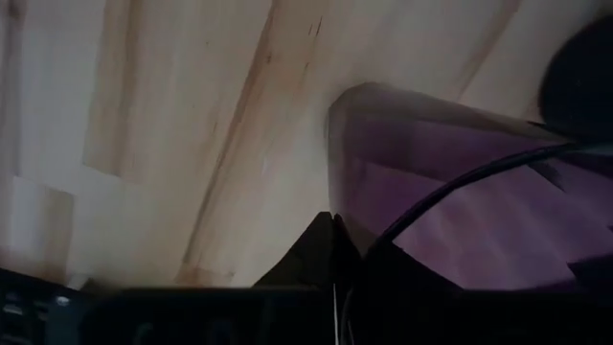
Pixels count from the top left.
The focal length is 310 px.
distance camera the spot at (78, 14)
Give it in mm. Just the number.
188
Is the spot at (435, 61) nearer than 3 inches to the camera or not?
no
